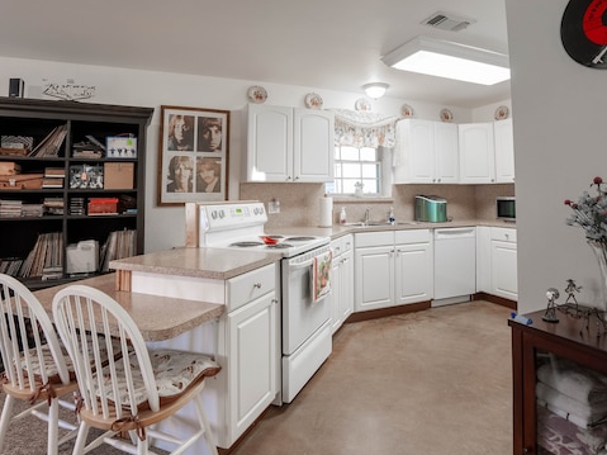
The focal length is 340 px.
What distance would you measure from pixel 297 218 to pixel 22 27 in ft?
8.65

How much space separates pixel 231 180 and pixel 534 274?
2692 millimetres

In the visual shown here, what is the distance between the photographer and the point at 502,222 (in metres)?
4.04

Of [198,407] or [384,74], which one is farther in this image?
[384,74]

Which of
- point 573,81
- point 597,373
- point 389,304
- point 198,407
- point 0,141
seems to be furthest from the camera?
point 389,304

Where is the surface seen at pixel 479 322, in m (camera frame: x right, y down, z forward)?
(1.74, 0.93, 3.35)

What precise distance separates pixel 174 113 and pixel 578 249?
3.17 meters

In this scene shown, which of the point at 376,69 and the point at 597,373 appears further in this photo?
the point at 376,69

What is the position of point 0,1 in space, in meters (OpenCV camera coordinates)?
(-1.82, -1.36, 2.05)

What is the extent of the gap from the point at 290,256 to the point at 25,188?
2089 millimetres

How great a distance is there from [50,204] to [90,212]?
27 centimetres

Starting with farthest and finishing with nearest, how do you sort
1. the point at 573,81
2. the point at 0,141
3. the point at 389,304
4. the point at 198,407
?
the point at 389,304 → the point at 0,141 → the point at 198,407 → the point at 573,81

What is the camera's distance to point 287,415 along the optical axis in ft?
6.60

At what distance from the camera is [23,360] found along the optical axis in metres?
1.58

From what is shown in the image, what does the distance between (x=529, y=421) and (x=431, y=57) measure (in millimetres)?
2430

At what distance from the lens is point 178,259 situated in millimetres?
1870

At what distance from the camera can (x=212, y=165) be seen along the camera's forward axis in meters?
3.32

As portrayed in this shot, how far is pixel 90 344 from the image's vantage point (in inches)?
69.8

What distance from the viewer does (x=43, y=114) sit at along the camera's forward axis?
8.20ft

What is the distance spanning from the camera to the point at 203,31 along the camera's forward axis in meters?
2.40

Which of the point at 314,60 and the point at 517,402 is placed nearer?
the point at 517,402

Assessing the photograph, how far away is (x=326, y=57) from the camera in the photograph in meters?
2.83

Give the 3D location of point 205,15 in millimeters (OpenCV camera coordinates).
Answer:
(-634, -1383, 2190)
